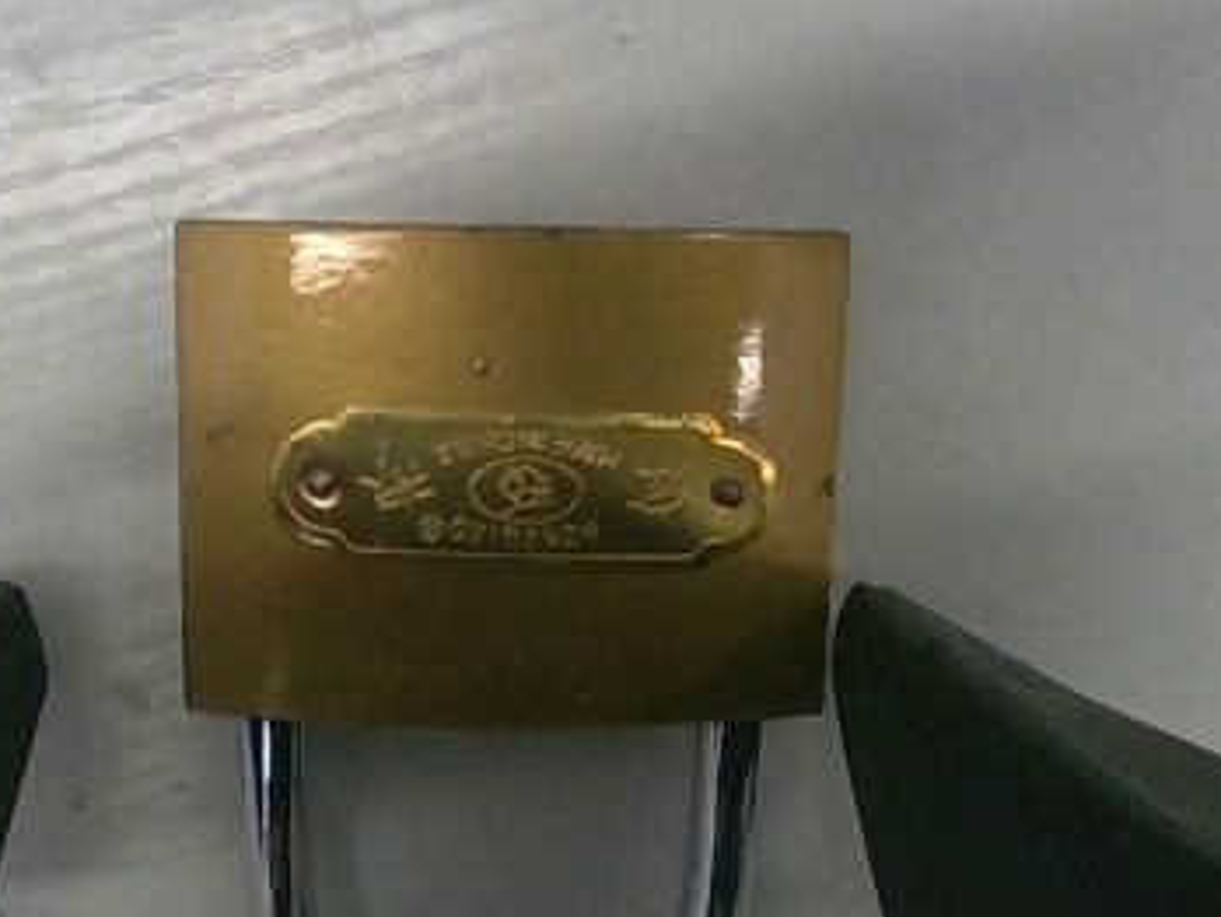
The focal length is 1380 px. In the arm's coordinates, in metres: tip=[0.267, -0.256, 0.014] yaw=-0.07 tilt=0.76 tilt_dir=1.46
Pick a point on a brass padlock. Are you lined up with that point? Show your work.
Brass padlock: at (512, 474)
Where the gripper would land, going straight down: (431, 603)
Error right in the picture ≈ 0.008 m
Error up in the picture ≈ 0.017 m
Picture right, in the arm's axes = (cos(yaw), sin(yaw)) = (cos(-0.07), sin(-0.07)) = (0.998, -0.070)
Picture up, in the arm's axes = (-sin(yaw), cos(yaw)) = (0.070, 0.998)
Move = error right · picture right + error up · picture up = 0.008 · (0.998, -0.070) + 0.017 · (0.070, 0.998) = (0.009, 0.016) m
Target = tip + move = (0.267, -0.256) + (0.009, 0.016) = (0.276, -0.240) m
Distance to move = √(0.009² + 0.016²) = 0.018 m
Lined up (within 0.02 m)? 0.018 < 0.02, so yes
